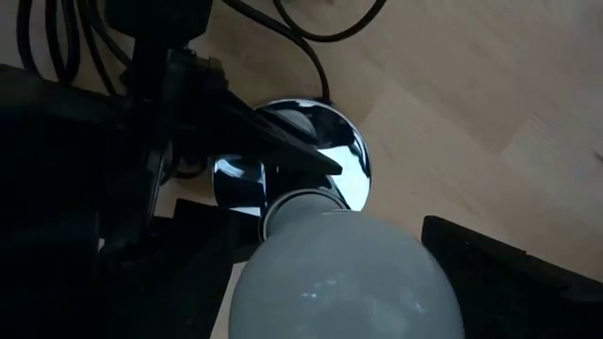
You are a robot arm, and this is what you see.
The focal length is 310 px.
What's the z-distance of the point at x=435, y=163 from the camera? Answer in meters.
Roughly 0.213 meters from the viewpoint.
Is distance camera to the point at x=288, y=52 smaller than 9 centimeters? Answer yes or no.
No
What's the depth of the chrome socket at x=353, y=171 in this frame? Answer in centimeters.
About 19.8 centimeters from the camera.
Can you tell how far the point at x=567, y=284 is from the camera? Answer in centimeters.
5.9 centimeters.
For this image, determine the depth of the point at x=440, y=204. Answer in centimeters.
Estimated at 22.2 centimeters.
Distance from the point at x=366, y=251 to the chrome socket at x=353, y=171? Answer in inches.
Roughly 5.0 inches in a straight line.
